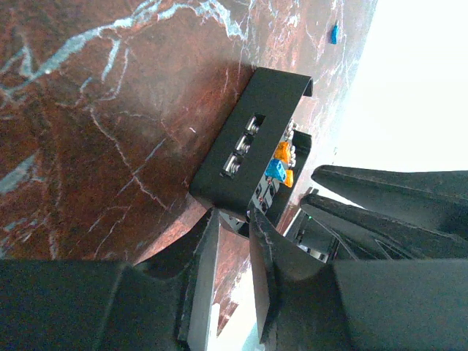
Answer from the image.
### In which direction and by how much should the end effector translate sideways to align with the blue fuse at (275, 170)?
Right by 0.028 m.

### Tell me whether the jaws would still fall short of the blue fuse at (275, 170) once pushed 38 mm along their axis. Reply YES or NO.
NO.

